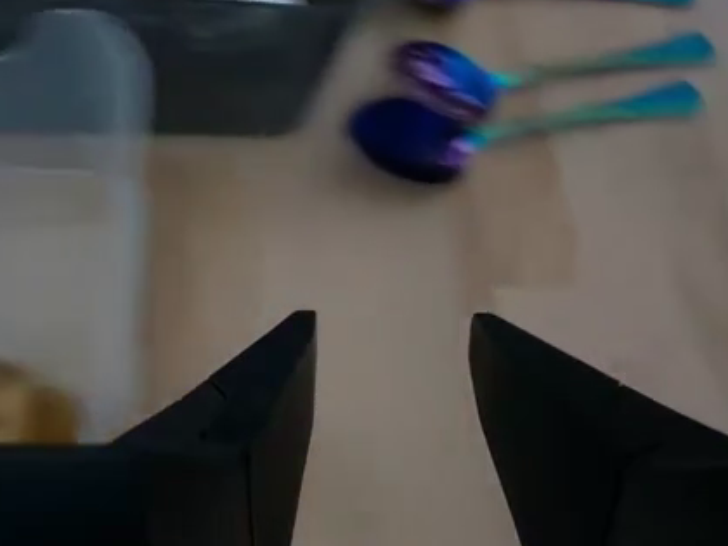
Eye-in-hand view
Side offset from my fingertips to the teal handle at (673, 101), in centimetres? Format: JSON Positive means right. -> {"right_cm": 15.4}
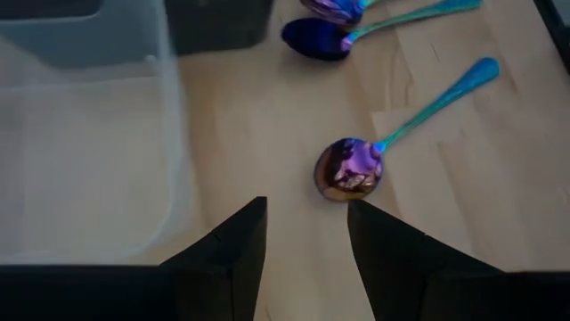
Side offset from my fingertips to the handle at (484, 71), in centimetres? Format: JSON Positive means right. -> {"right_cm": 15.7}
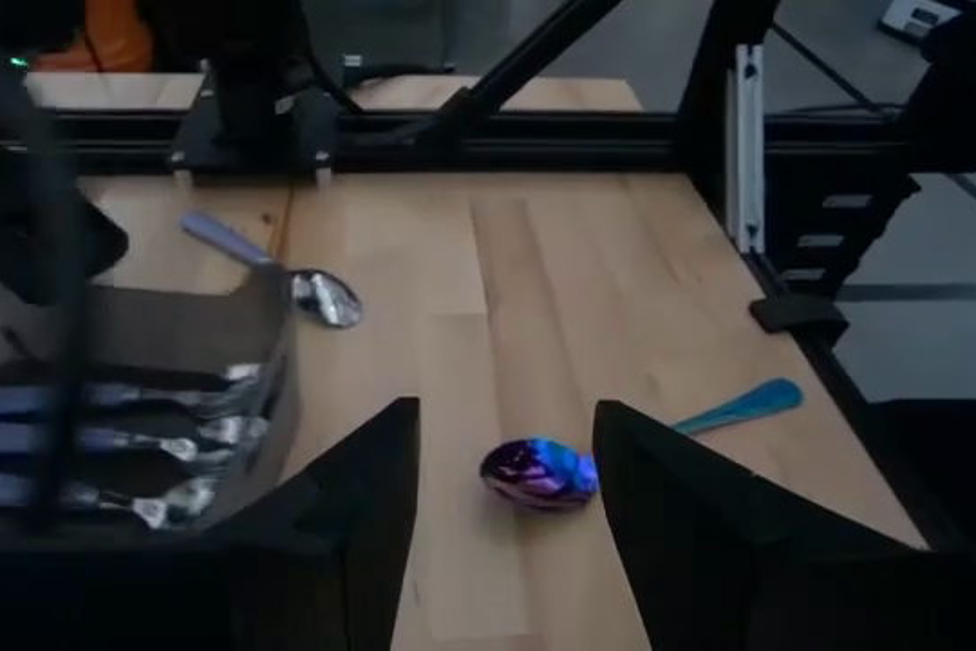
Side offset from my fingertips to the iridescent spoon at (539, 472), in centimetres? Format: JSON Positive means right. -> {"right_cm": 2.3}
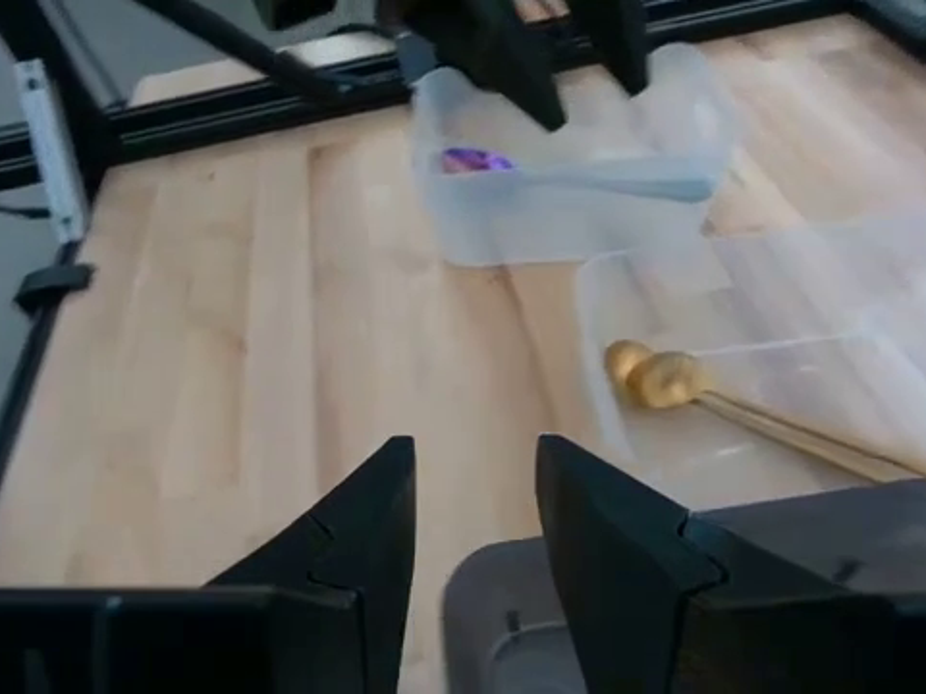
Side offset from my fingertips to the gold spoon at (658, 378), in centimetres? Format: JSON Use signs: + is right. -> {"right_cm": 11.7}
